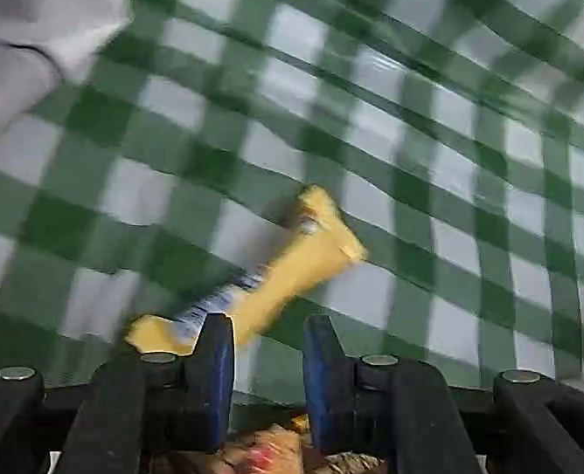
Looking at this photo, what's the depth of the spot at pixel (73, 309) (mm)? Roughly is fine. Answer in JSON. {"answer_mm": 246}
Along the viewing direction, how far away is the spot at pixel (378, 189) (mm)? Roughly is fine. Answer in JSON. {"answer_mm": 371}
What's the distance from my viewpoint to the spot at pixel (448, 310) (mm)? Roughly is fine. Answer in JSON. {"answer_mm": 346}
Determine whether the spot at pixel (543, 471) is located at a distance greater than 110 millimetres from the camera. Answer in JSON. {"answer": false}
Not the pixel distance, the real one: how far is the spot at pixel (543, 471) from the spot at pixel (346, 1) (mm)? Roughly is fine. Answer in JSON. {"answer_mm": 376}
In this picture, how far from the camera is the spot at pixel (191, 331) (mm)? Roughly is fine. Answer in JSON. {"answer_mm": 249}
